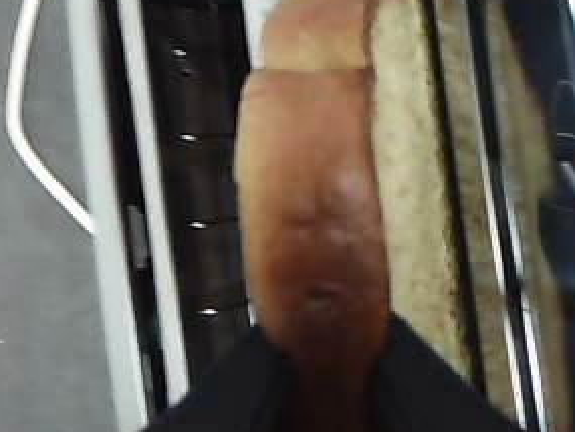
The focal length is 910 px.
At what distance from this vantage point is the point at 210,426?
0.09 metres

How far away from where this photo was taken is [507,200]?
0.630ft

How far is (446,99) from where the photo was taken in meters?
0.20

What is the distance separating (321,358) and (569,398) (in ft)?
0.33

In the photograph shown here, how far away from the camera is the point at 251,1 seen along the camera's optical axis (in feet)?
0.74

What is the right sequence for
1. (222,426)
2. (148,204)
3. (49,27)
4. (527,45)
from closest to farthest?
(222,426), (527,45), (148,204), (49,27)

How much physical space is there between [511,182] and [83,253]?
0.40 metres

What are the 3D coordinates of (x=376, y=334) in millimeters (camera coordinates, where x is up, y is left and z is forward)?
(-14, -10, 107)

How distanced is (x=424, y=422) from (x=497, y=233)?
0.11 metres

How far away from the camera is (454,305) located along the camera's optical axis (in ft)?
0.65

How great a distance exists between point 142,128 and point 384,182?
0.337ft

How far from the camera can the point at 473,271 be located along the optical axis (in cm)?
20.0

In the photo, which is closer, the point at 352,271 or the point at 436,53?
the point at 352,271

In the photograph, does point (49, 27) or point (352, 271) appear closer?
point (352, 271)

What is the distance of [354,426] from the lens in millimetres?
109

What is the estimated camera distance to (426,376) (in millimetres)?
103

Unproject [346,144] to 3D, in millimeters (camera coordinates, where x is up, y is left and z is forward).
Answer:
(8, -7, 104)

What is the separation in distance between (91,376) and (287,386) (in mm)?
477

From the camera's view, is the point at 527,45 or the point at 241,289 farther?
the point at 241,289

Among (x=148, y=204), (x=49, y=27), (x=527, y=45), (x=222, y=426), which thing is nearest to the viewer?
(x=222, y=426)

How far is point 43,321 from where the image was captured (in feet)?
1.93

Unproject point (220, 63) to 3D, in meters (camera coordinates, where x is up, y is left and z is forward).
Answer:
(0.047, 0.021, 0.281)

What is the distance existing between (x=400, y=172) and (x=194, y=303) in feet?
0.34
